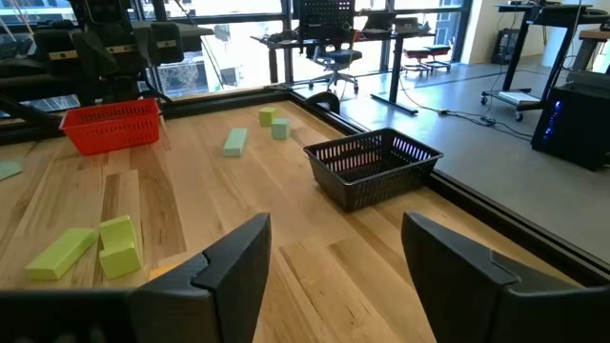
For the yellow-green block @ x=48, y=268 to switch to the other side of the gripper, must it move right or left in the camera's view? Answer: right
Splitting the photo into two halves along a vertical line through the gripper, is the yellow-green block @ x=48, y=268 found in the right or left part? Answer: left
